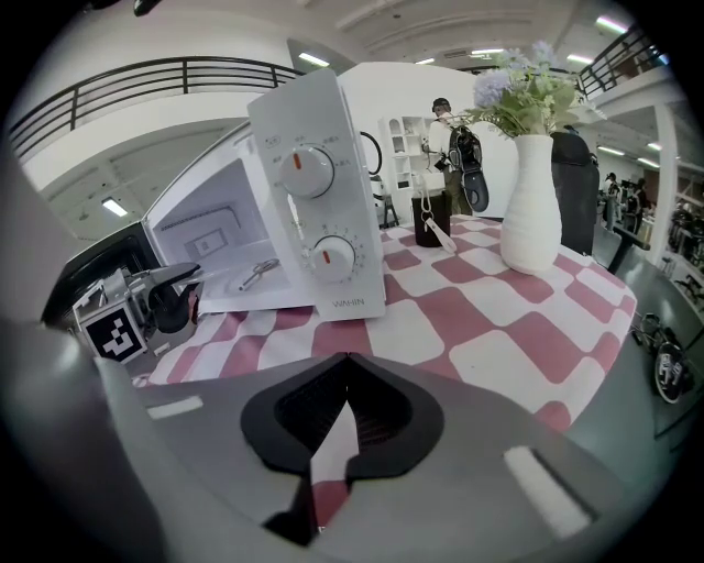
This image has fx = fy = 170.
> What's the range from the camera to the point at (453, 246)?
29.6 cm
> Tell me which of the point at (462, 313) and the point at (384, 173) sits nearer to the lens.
The point at (462, 313)
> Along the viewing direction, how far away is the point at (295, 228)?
14.3 cm
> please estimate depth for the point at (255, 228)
44.9 cm
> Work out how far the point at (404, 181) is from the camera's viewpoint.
225.2 cm
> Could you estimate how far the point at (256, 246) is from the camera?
47.5 cm
